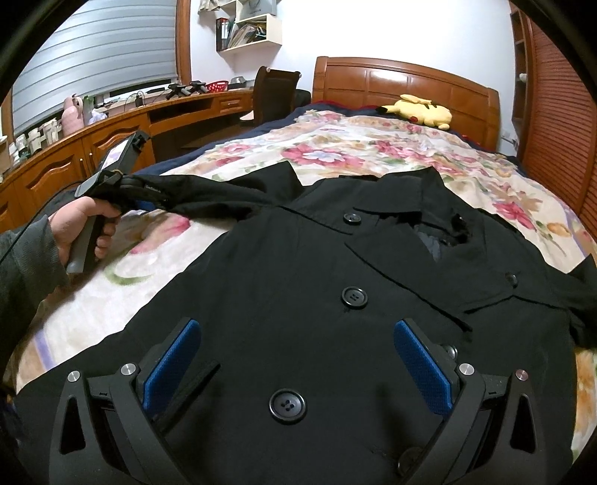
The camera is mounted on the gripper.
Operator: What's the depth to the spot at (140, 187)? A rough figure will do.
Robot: 25 centimeters
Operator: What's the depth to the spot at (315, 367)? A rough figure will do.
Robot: 14 centimeters
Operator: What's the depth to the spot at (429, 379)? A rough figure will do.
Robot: 7 centimeters
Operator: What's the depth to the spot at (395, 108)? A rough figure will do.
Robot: 115 centimeters
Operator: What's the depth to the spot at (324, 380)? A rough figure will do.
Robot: 14 centimeters
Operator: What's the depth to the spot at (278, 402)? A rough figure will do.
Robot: 12 centimeters
